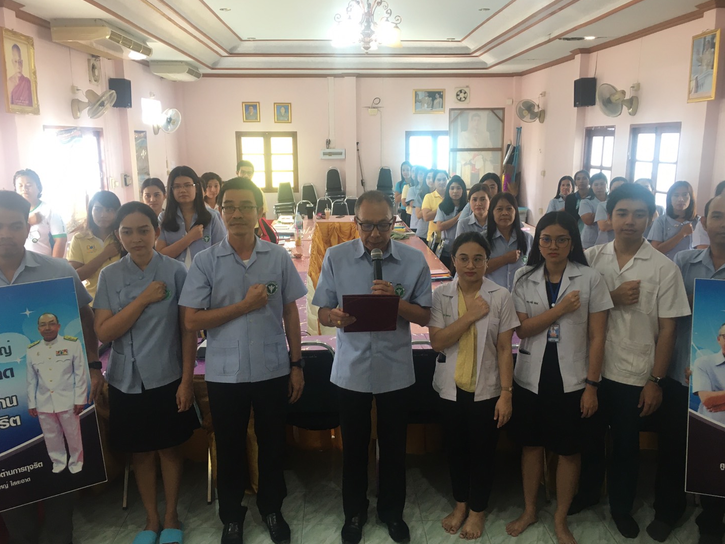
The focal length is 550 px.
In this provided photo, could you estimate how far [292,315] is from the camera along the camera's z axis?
8.21 ft

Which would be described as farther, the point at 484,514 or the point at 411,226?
the point at 411,226

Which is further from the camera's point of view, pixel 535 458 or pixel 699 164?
pixel 699 164

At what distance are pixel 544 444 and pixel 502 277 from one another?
1309 mm

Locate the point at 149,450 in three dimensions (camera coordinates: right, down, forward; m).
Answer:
(-0.96, 0.80, 2.45)

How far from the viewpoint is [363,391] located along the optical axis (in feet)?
7.85

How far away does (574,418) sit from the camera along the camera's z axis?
2.48 metres

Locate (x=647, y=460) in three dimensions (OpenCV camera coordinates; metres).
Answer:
(1.75, 1.15, 3.34)

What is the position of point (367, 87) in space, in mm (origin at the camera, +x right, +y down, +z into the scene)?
(97, -4001, 11895)

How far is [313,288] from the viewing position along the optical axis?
3.92 m

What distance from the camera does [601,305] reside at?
2399 mm

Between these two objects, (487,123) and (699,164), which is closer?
(699,164)

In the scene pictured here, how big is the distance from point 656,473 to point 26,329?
307 centimetres

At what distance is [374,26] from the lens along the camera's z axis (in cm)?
605

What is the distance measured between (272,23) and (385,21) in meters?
3.14

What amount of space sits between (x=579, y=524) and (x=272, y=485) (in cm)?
153

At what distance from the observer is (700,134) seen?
571cm

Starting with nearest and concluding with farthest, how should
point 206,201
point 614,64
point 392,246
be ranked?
point 392,246, point 206,201, point 614,64

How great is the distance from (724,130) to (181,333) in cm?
564

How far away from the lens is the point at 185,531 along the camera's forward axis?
270 centimetres

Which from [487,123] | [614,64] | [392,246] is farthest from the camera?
[487,123]

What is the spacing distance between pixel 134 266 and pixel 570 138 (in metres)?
8.33

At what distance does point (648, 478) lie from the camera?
3.13 meters
